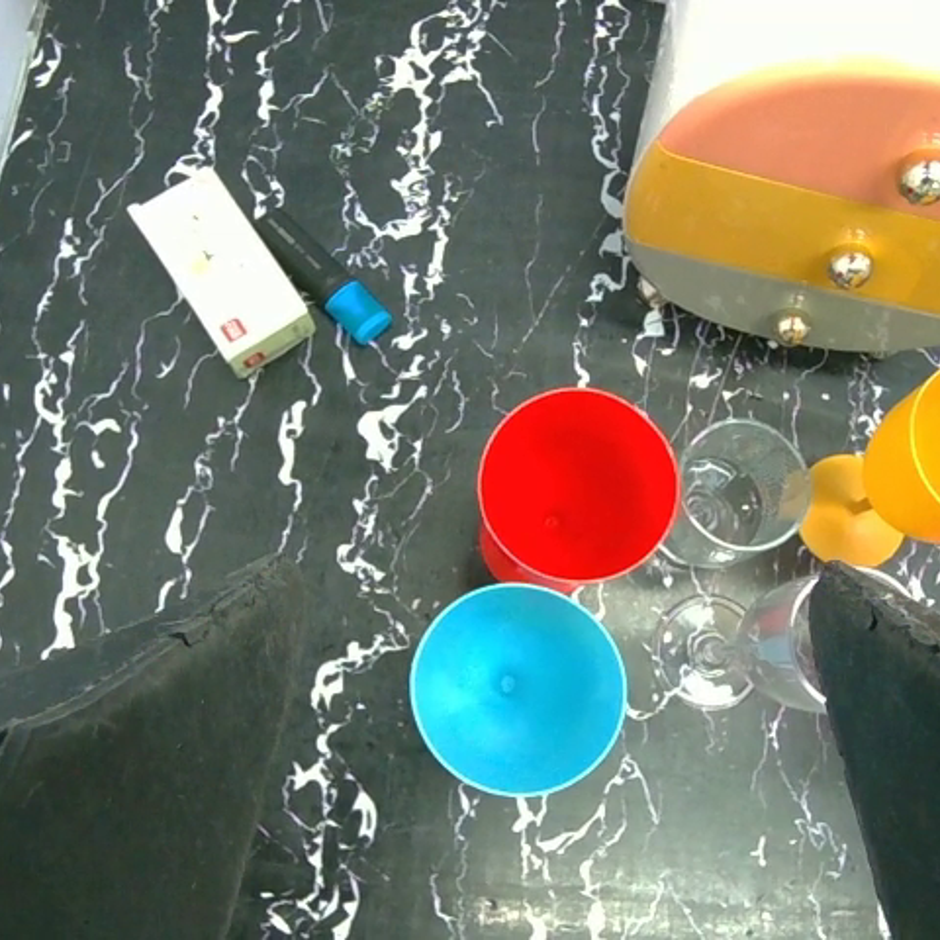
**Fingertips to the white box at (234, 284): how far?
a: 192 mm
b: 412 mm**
b

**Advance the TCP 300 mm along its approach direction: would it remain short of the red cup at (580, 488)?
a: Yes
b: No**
b

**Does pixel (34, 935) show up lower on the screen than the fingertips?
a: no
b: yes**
b

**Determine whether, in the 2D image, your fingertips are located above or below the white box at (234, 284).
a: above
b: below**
b

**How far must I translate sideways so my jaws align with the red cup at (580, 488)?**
right: 8 mm

